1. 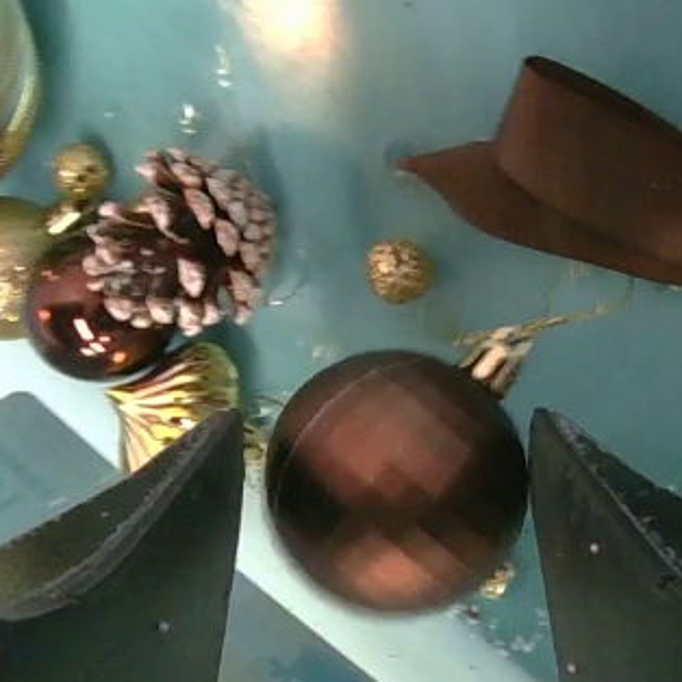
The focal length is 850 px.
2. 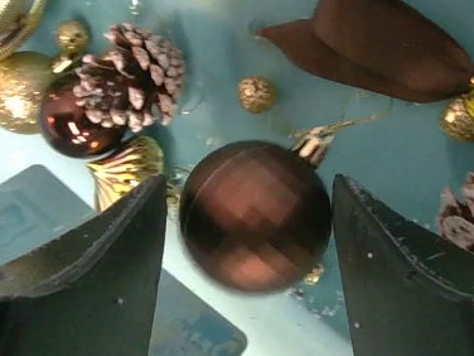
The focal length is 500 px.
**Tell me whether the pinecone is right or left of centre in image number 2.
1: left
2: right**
1

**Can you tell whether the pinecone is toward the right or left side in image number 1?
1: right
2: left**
2

